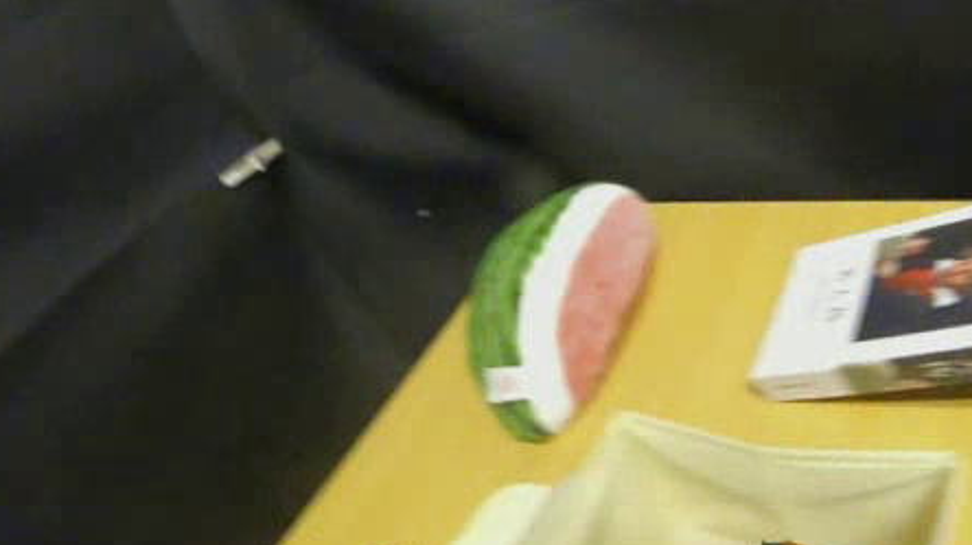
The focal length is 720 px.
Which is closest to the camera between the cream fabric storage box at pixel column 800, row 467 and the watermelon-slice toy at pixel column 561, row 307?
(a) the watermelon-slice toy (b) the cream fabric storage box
(b)
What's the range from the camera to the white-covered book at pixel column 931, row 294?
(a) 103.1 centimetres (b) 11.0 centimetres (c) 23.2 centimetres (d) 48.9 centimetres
(d)
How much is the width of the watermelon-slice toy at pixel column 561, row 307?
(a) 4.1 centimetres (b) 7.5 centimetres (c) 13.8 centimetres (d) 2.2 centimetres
(c)
